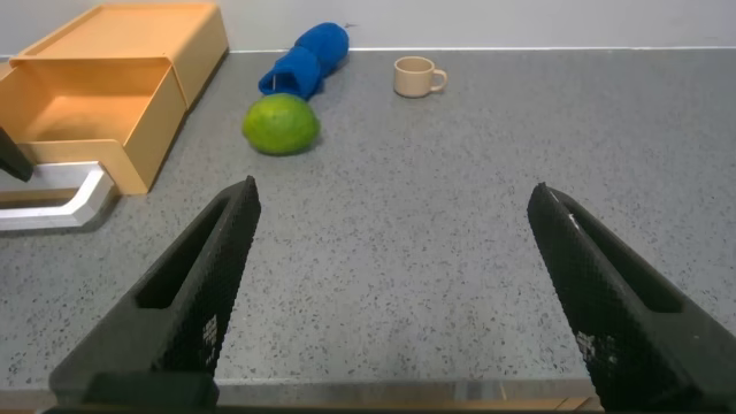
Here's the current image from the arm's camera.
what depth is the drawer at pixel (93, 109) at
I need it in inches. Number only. 19.4
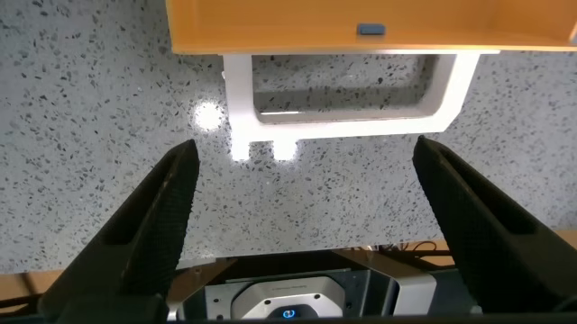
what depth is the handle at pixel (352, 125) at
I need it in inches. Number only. 7.0
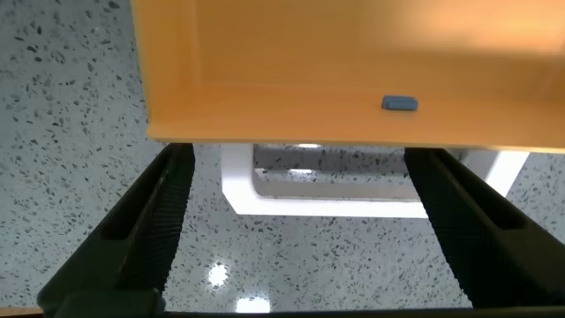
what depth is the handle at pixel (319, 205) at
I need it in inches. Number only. 5.7
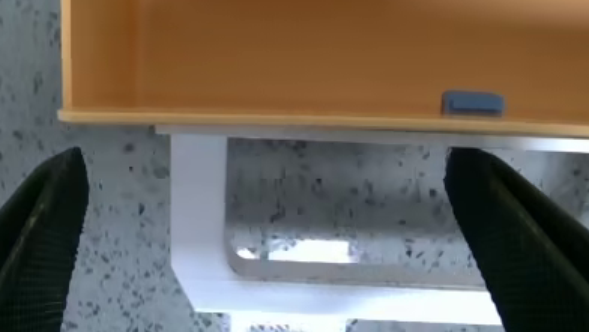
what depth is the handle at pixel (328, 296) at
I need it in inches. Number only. 5.8
